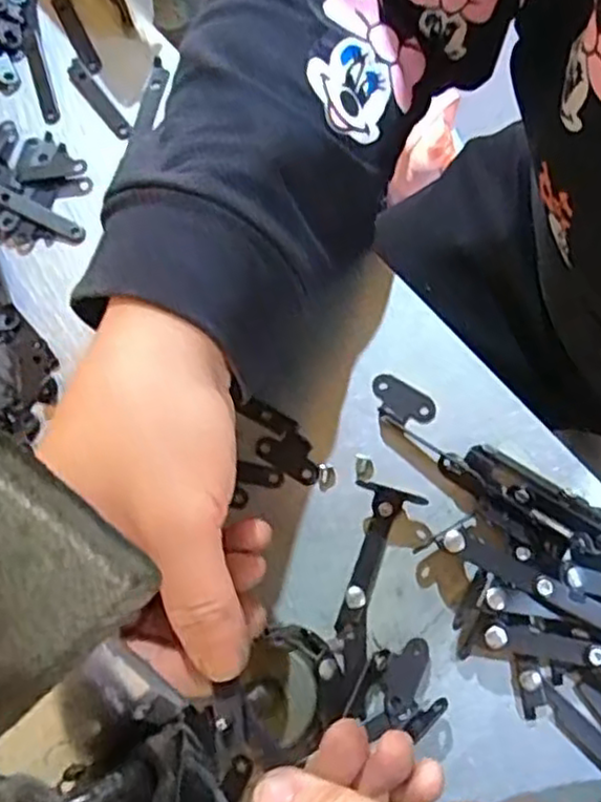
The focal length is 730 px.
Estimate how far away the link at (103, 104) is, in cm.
35.7
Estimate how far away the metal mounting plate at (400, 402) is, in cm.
30.6
